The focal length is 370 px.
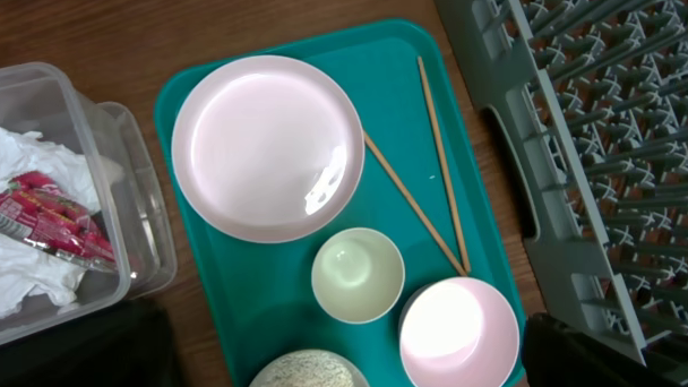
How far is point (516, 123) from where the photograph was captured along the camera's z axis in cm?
36.0

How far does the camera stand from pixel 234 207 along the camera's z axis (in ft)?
1.204

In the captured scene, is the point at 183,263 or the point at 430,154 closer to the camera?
the point at 183,263

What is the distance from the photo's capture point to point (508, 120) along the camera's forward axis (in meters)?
0.367

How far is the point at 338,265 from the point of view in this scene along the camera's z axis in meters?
0.376

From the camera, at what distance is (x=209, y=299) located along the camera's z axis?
35.0 centimetres

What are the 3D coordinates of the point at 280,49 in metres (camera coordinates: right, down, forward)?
(-0.065, -0.147, 0.377)

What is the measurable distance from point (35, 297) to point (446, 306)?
1.287 ft

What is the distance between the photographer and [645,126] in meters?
0.423

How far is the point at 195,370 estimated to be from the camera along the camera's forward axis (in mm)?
358

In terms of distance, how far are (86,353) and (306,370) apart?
0.330 metres

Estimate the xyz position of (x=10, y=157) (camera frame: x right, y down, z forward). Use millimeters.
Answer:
(-290, -31, 320)

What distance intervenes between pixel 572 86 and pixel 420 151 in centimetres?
19.3

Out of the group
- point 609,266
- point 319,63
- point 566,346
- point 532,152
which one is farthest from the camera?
point 319,63

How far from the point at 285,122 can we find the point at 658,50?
0.436m

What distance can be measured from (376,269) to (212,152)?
200 mm

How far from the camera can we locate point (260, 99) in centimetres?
36.9

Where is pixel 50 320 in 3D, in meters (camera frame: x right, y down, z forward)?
(-0.202, 0.088, 0.252)

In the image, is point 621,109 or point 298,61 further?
point 621,109

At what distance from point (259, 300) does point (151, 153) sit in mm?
181

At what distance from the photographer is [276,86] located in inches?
14.48

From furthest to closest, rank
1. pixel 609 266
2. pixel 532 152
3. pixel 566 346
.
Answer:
pixel 532 152 > pixel 609 266 > pixel 566 346
